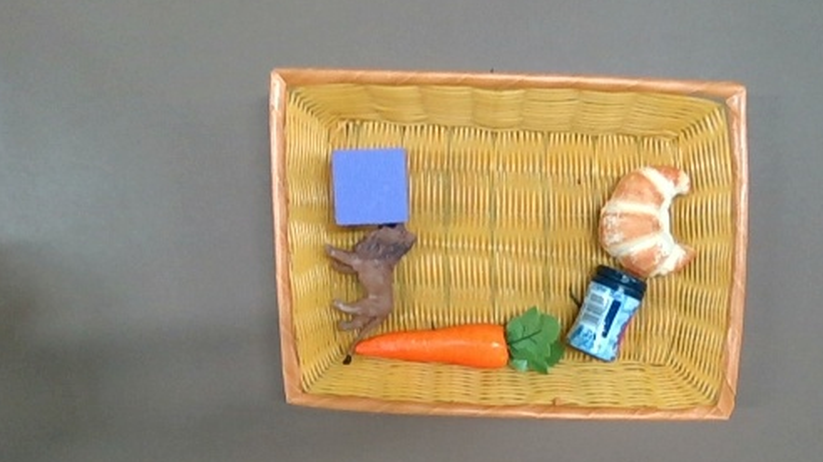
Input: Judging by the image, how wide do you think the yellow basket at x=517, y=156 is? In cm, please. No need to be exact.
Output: approx. 39 cm
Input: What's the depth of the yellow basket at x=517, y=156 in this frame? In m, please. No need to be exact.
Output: approx. 0.59 m
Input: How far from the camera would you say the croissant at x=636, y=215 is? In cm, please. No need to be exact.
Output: approx. 55 cm
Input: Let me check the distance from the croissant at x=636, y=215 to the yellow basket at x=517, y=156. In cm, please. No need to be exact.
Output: approx. 12 cm
